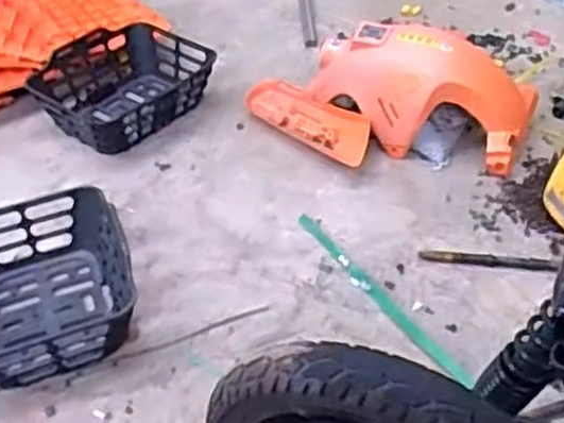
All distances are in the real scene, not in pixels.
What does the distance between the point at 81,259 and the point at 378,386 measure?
86.7 centimetres

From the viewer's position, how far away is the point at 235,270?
1384 millimetres

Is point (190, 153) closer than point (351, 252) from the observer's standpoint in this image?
No

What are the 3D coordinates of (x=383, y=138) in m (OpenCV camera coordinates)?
(0.201, -0.143, 1.564)

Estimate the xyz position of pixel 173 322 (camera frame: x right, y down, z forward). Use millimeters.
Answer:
(-174, 179, 1293)

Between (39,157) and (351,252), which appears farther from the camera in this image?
(39,157)

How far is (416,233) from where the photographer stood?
140.8 cm

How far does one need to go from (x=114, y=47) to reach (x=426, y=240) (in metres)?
0.899

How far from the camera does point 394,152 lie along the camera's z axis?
157.5cm

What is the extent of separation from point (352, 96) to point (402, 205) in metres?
0.269

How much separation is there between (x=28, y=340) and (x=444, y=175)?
81.3 centimetres

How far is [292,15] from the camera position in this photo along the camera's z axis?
6.912 feet

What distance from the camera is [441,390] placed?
64.8 cm

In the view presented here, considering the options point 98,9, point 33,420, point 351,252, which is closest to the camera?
point 33,420

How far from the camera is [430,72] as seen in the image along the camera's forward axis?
148.2cm

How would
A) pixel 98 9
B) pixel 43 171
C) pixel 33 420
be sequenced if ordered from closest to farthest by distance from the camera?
pixel 33 420 → pixel 43 171 → pixel 98 9

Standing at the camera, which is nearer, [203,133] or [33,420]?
[33,420]

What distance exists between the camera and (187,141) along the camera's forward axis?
5.577 ft

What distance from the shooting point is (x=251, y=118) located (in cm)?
174.3

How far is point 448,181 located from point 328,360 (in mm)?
902

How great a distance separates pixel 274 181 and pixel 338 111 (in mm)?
207

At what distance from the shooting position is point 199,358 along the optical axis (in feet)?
4.015

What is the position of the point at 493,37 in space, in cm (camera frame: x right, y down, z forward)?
(52.3, -43.0, 195.9)
